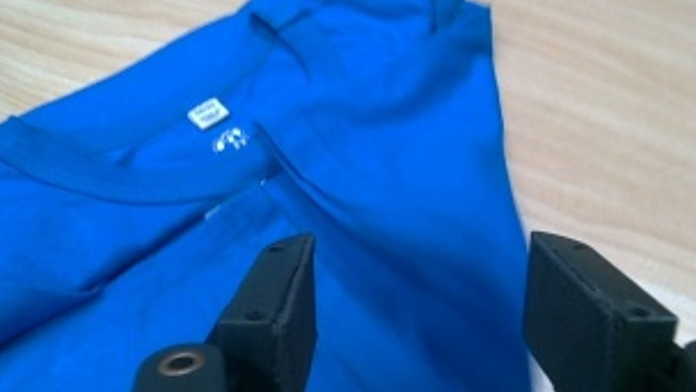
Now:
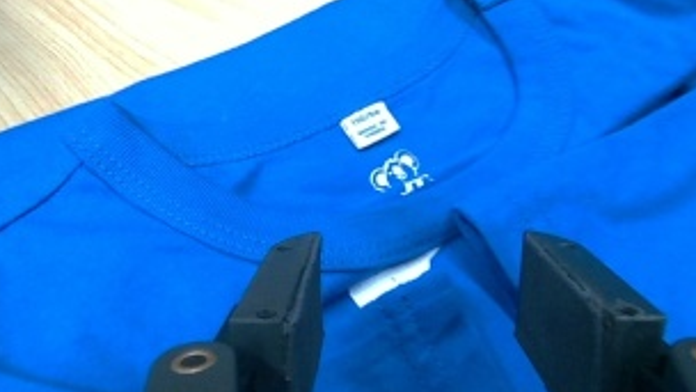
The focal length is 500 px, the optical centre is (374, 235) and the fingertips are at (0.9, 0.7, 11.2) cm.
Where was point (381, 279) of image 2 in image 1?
[225, 202]
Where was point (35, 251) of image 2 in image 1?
out of view
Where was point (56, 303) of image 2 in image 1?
out of view
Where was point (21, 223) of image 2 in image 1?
out of view
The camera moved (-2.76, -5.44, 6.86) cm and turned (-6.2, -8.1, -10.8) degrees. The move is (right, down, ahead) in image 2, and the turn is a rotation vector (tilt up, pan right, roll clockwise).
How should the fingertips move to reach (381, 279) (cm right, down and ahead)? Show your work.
Match in image 1: (225, 202)
Lens distortion: small
With the camera's turn undone = (225, 202) rotated by (6.2, 8.1, 10.8) degrees = (311, 129)
Parallax in y = 129 - 279 = -150 px
Pixels from centre = 129 - 235 = -106 px
Depth = (focal length * move down - pixels from centre * move ahead) / parallax = (500 * (-5.44) - (-106) * 6.86) / (-150) = (-2720 - (-727.16)) / (-150) = -1992.84 / (-150) = 13.3 cm
Right of the camera = (x - centre x) * depth / focal length = (381 - 374) * 13.3 / 500 = 0.2 cm
Down from the camera = (y - centre y) * depth / focal length = (279 - 235) * 13.3 / 500 = 1.2 cm
Offset = (right, down, depth) - fingertips = (0.2, 1.2, 13.3) - (0.9, 0.7, 11.2) = (-0.7, 0.5, 2.1) cm
Is that point where the fingertips would close? no
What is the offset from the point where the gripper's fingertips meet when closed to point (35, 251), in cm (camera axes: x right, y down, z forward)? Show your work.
Match in image 1: out of view, so can't triangulate
Depth ~ 12.0 cm
Right of the camera = (x - centre x) * depth / focal length = (35 - 374) * 12.0 / 500 = -8.1 cm
Down from the camera = (y - centre y) * depth / focal length = (251 - 235) * 12.0 / 500 = 0.4 cm
Offset = (right, down, depth) - fingertips = (-8.1, 0.4, 12.0) - (0.9, 0.7, 11.2) = (-9.0, -0.3, 0.8) cm
Is that point where the fingertips would close? no
